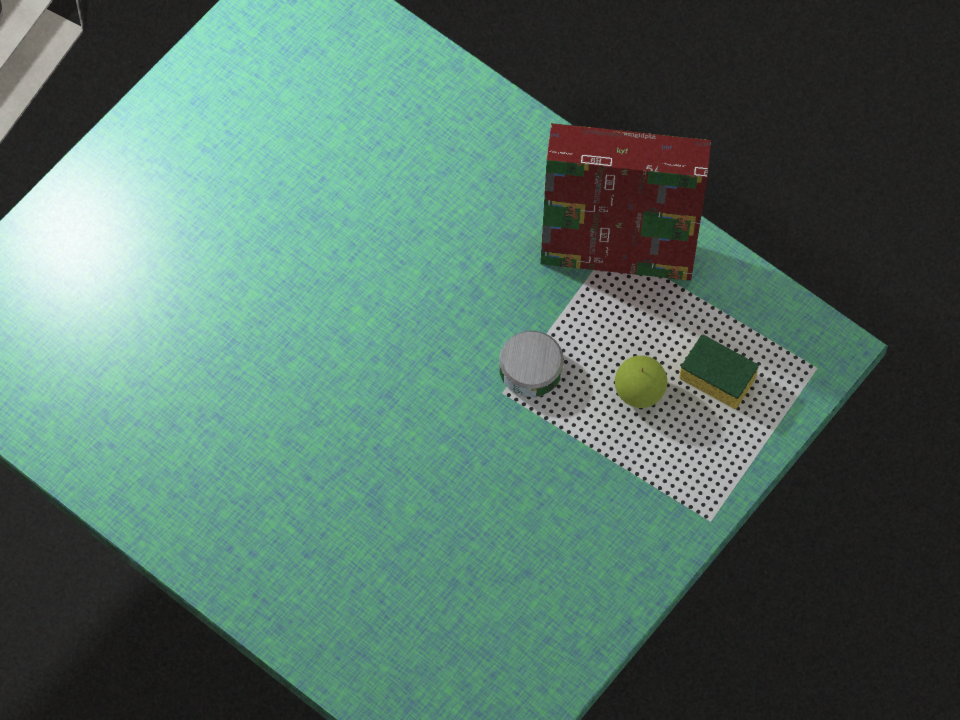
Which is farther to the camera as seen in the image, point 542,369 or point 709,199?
point 709,199

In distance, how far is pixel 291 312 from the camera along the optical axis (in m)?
4.112

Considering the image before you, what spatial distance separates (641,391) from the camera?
400.5cm

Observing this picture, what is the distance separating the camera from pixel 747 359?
4.044m

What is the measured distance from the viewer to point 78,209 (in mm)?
4176

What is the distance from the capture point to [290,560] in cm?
395.9

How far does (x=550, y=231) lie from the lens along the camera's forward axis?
4.057 meters

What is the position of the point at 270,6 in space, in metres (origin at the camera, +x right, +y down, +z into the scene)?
(-0.295, -0.497, 4.317)

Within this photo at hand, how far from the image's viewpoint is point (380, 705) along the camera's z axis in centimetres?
387.5

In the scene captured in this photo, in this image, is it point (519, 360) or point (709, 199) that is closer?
point (519, 360)

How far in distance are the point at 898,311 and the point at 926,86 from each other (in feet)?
1.425

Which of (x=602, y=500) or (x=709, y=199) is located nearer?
(x=602, y=500)

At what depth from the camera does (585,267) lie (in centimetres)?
413.8

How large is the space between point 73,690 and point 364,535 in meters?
0.957

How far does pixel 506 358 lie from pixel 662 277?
0.836 ft

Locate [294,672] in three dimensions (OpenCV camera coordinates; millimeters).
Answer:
(-235, 396, 3893)

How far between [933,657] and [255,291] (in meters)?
1.330
